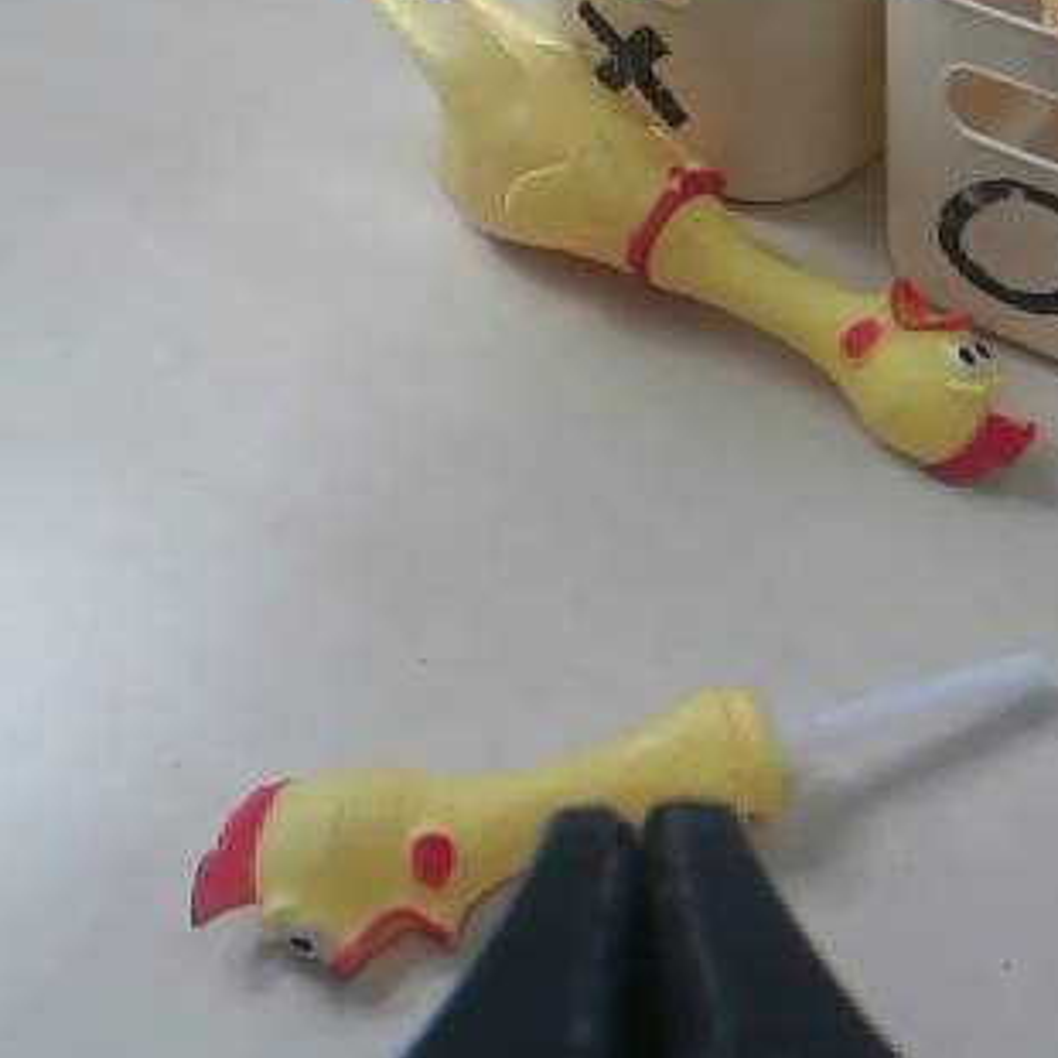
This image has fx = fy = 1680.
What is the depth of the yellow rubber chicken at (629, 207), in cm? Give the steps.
True size ≈ 27.6 cm
Opposite edges: (407, 51), (996, 465)
Size in pixels = √((996 − 407)² + (465 − 51)²) = 720 px
Depth = focal length × true size ÷ size in pixels = 1680 × 27.6 ÷ 720 = 64.4 cm
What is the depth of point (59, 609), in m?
0.573
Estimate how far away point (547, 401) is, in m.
0.629
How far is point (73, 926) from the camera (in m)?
0.490
